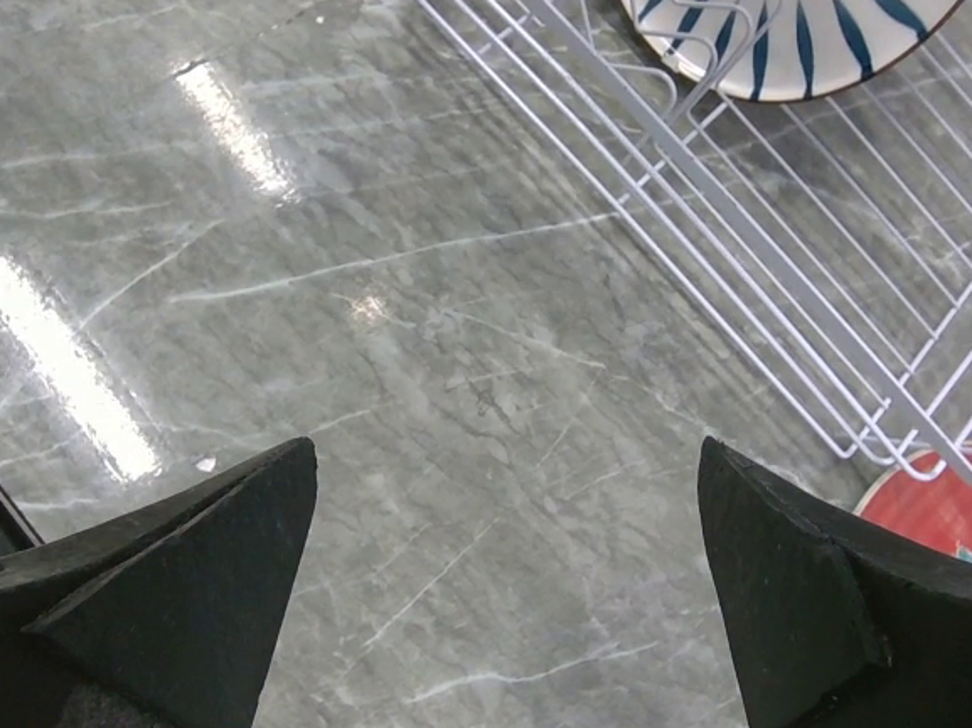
- Distance, please: fingertips to the dish rack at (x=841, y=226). Answer in inches.
- 14.1 inches
- Fingertips to the plate at (x=838, y=27), what's the distance? Answer in inches.
- 12.6 inches
